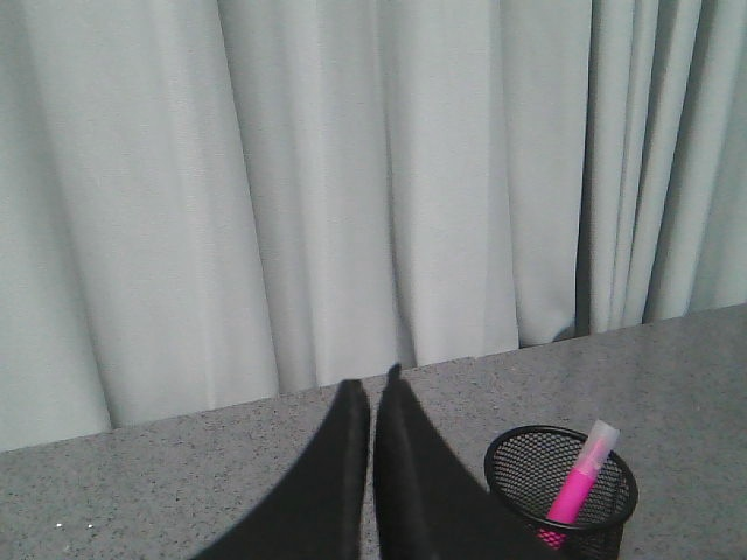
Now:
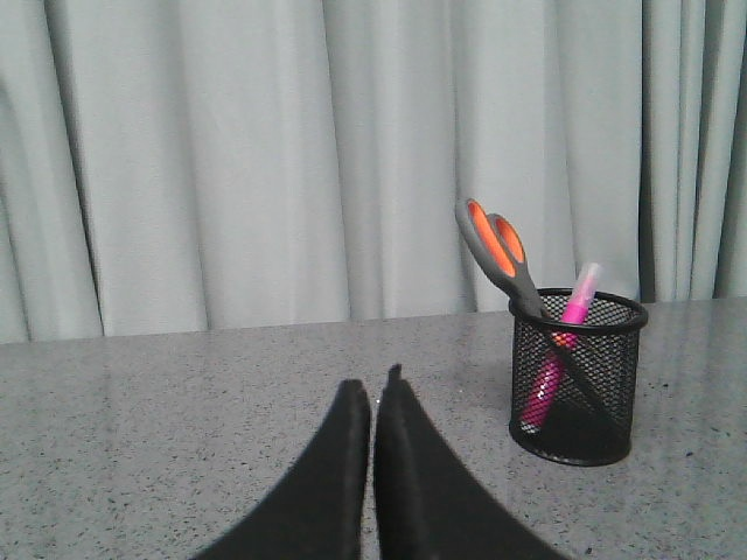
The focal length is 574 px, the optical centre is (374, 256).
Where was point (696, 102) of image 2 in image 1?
[641, 127]
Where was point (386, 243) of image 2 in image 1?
[317, 307]
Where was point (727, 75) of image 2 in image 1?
[673, 94]
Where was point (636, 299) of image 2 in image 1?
[572, 323]
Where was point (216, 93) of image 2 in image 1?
[91, 153]
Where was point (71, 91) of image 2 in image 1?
out of view
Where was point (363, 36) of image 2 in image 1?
[276, 72]
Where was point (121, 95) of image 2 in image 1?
out of view
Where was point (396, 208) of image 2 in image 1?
[326, 271]
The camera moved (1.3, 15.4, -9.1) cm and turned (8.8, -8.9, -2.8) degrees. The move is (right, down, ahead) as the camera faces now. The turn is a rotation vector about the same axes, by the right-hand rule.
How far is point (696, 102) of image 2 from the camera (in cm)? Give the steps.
Match in image 1: (641, 127)
Lens distortion: small
With the camera's turn undone = (641, 127) rotated by (-8.8, 8.9, 2.8) degrees = (756, 226)
Parallax in y = 226 - 102 = 124 px
Pixels from centre = 226 - 256 = -30 px
Depth = (focal length · move down - pixels from centre · move ahead) / parallax = (574 · 15.4 - (-30) · (-9.1)) / 124 = (8839.6 - 273) / 124 = 8566.6 / 124 = 69.1 cm
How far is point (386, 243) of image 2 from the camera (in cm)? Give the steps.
Match in image 1: (317, 307)
Lens distortion: small
With the camera's turn undone = (317, 307) rotated by (-8.8, 8.9, 2.8) degrees = (402, 397)
Parallax in y = 397 - 243 = 154 px
Pixels from centre = 397 - 256 = 141 px
Depth = (focal length · move down - pixels from centre · move ahead) / parallax = (574 · 15.4 - 141 · (-9.1)) / 154 = (8839.6 - (-1283.1)) / 154 = 10122.7 / 154 = 65.7 cm
